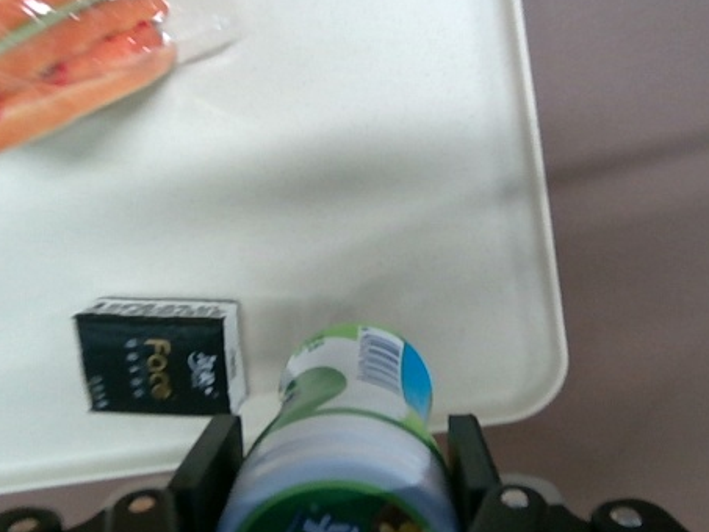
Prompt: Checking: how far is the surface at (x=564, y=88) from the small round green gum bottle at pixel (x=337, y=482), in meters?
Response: 0.20

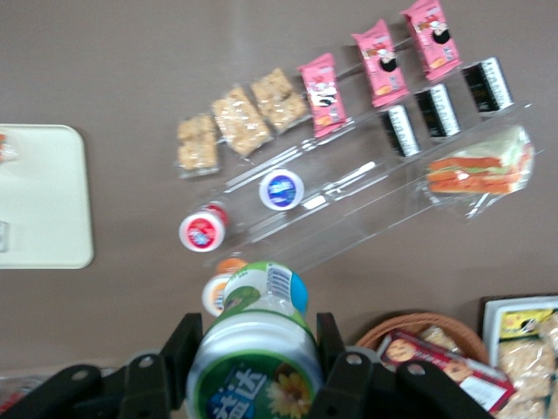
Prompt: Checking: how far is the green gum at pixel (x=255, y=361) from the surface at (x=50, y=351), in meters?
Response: 0.76

